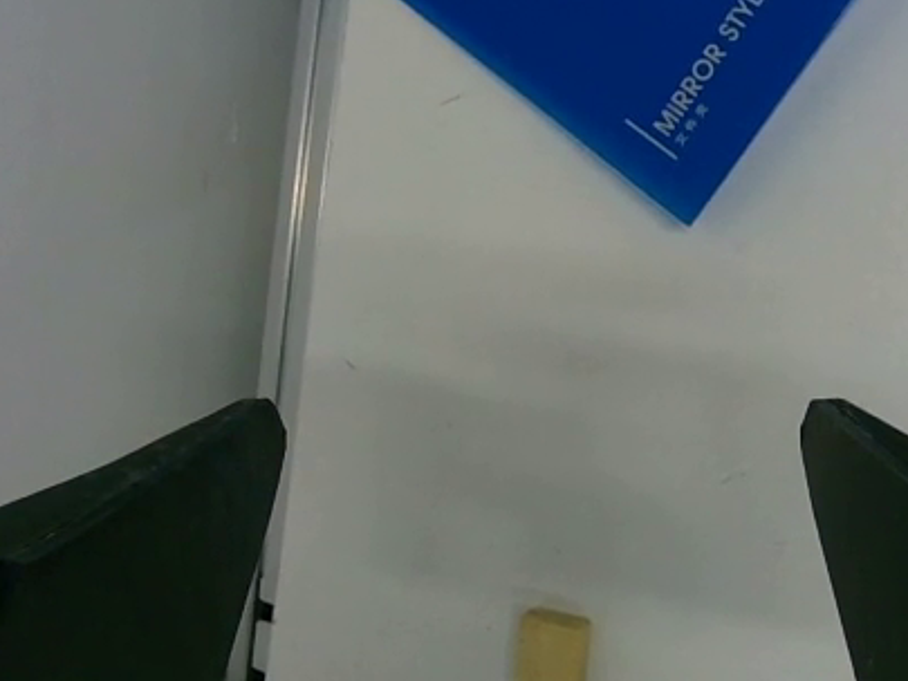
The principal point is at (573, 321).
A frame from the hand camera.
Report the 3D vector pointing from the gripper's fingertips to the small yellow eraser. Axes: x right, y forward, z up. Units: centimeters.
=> 0.0, 13.3, -8.7
